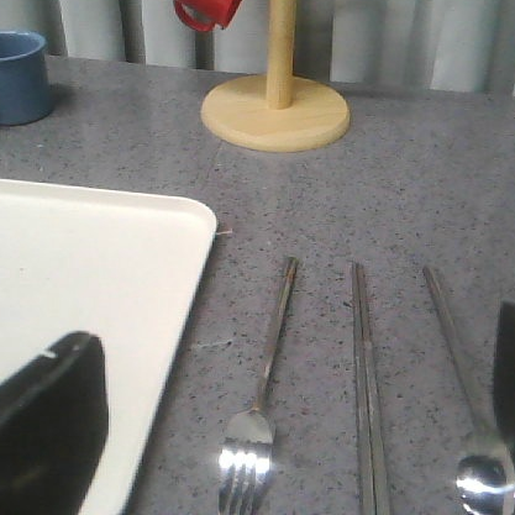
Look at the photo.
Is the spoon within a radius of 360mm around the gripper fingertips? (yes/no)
yes
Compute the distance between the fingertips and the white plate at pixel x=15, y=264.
349mm
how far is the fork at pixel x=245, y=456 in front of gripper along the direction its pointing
142mm
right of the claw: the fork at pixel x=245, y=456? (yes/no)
no
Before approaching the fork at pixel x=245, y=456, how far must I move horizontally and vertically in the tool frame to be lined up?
left by 28mm, down by 153mm
